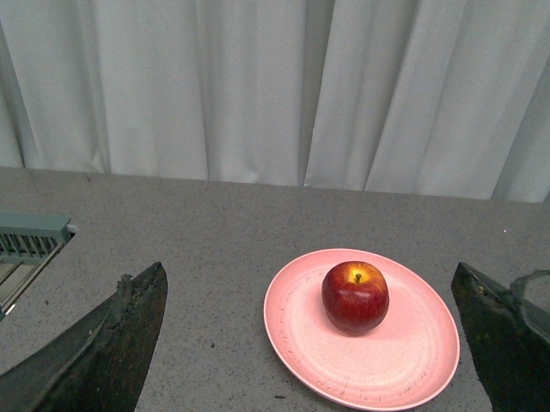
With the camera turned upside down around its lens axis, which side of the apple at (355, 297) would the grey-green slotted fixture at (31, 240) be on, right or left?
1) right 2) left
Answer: 1
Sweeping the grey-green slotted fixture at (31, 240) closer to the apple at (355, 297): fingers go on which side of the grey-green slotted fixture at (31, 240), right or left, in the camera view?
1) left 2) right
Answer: 1
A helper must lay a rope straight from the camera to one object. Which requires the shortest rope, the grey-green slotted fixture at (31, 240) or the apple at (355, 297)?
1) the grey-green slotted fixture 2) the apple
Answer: 2
